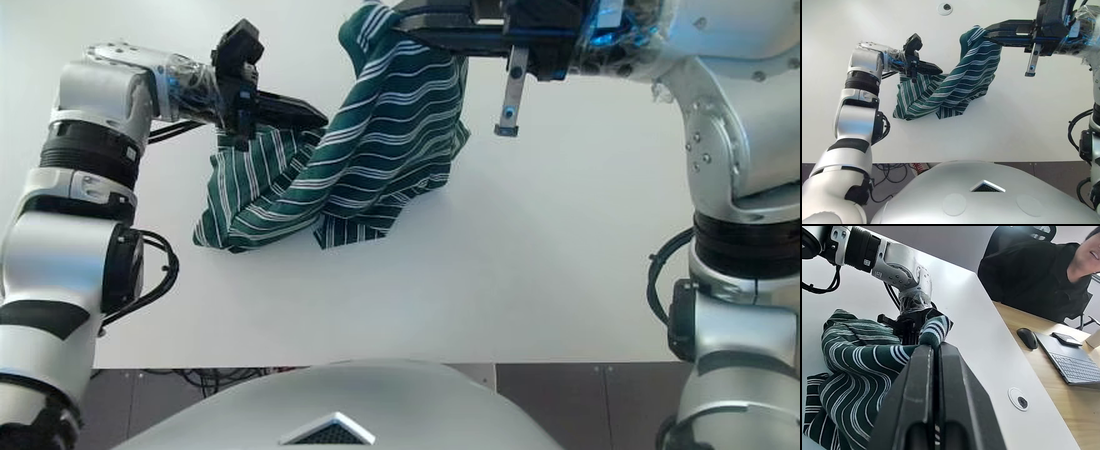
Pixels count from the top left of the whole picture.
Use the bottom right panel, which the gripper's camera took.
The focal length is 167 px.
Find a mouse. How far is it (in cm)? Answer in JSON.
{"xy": [1027, 338], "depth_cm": 69.0}
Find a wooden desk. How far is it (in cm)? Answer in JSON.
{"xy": [1066, 405], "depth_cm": 51.5}
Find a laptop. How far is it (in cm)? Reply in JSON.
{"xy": [1074, 363], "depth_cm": 70.5}
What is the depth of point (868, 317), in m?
0.424
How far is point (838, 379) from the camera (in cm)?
25.5
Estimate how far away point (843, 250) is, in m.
0.249
